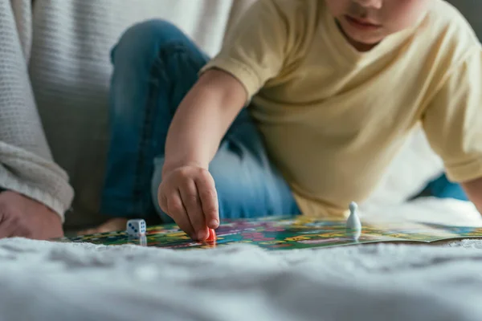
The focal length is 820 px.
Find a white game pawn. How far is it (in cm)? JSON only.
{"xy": [353, 222], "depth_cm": 75.8}
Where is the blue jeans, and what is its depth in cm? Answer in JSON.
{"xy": [149, 121], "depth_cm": 104.1}
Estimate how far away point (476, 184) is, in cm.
101.9
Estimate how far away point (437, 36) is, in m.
1.021
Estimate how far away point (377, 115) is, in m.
1.037
